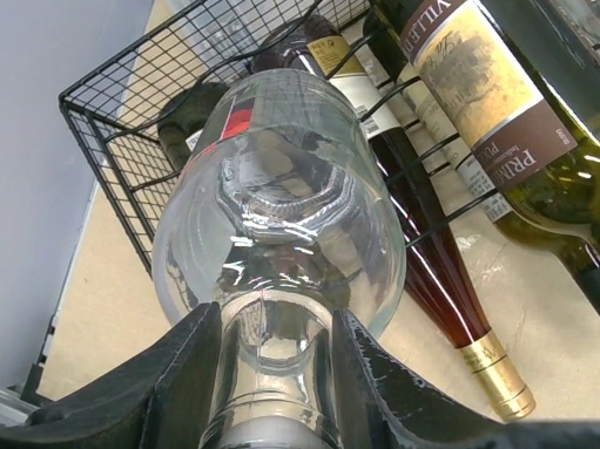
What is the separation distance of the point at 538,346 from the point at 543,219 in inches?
6.99

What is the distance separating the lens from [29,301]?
19.10 inches

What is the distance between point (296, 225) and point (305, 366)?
0.055 m

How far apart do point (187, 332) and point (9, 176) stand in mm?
384

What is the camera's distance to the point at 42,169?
17.79 inches

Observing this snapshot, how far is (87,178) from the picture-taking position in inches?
19.53

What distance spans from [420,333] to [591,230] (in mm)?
189

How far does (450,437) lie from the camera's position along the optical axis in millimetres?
62

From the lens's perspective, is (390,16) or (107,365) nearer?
(390,16)

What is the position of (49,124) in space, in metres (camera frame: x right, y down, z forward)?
(-0.220, -0.088, 0.445)

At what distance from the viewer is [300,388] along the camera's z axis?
11.6 cm

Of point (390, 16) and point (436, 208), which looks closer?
point (390, 16)

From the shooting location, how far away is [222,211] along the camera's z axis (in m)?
0.167

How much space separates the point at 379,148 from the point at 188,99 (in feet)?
0.486

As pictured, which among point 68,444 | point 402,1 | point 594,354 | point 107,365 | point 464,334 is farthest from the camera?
point 107,365

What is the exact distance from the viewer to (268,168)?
6.85 inches

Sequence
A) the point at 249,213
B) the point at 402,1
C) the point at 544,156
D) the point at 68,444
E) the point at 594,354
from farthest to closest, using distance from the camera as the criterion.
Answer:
the point at 594,354 → the point at 402,1 → the point at 544,156 → the point at 249,213 → the point at 68,444

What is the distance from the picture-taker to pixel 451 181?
40.2cm

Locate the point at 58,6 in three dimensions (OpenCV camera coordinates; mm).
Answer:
(-198, -179, 415)

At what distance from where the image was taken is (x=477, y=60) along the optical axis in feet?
0.794

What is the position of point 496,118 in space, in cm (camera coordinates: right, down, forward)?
(9.5, -5.1, 24.4)

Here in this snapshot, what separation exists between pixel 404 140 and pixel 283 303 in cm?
25.2

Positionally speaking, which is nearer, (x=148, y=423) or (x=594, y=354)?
(x=148, y=423)
